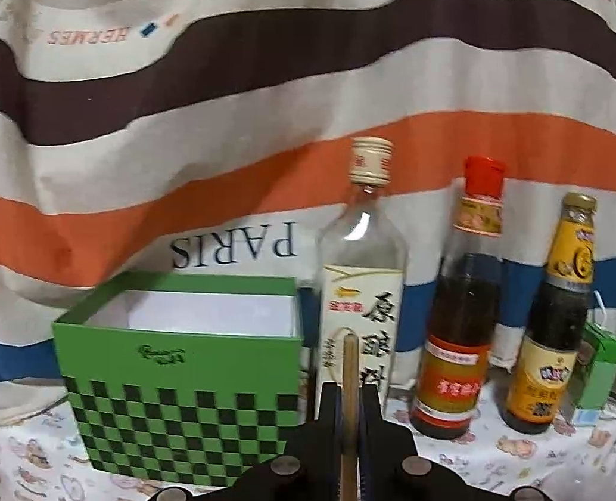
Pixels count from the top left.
From the viewpoint of this photo, pixel x=150, y=355 is 21 cm away.
From the viewpoint of this photo, the green drink carton at x=593, y=375 is 28 cm away.
From the viewpoint of this photo, pixel x=240, y=354 is 21 cm away.
From the viewpoint of this photo, the green checkered box at x=185, y=372 is 21 cm away.
From the viewpoint of this photo, pixel x=338, y=236 is 27 cm away.
From the viewpoint of this photo, pixel x=415, y=278 is 30 cm away.
The Euclidean distance from the green checkered box at x=185, y=372 to the green drink carton at x=593, y=375 measures 39 cm.
The 3D distance between pixel x=240, y=354 and pixel x=150, y=355 comes to 6 cm.
